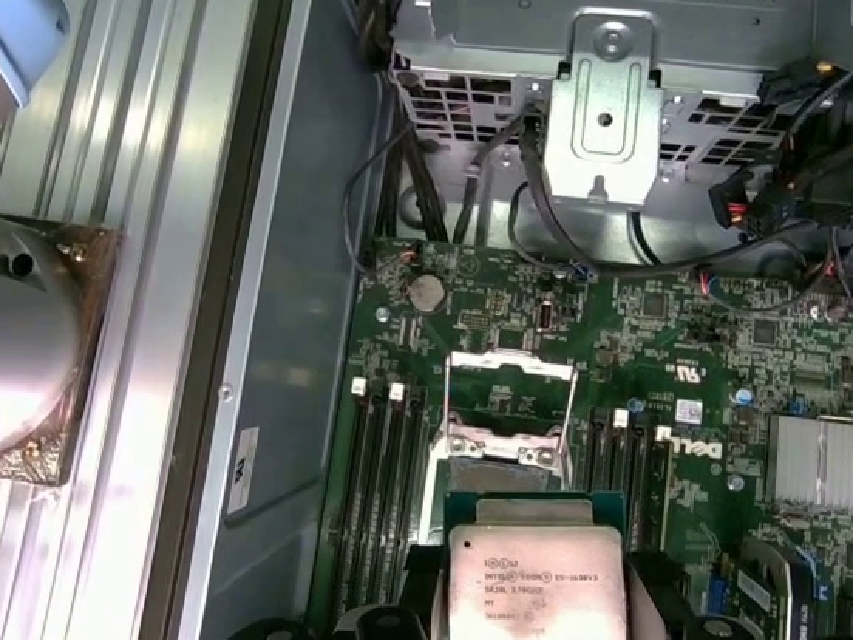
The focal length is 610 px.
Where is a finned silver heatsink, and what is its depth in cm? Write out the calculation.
Position in the image: (821, 458)
Edges: (815, 506), (824, 421)
Size in pixels = √((824 − 815)² + (506 − 421)²) = 85 px
Actual size ≈ 4.2 cm
Distance from the camera = focal length × actual size / size in pixels = 610 × 4.2 / 85 = 30.1 cm
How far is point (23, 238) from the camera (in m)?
0.359
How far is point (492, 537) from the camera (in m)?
0.131
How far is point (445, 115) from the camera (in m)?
0.325
